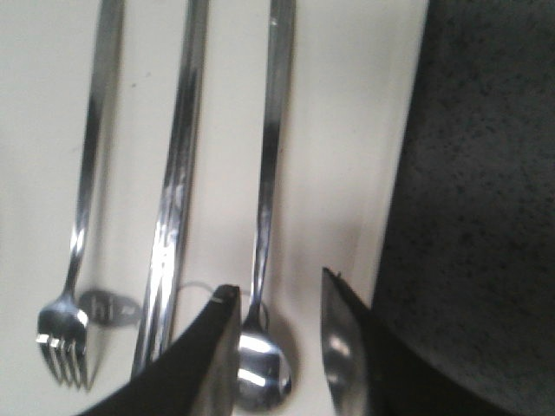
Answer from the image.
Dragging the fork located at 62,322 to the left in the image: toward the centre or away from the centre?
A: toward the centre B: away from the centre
B
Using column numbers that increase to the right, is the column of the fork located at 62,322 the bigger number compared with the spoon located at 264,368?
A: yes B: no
B
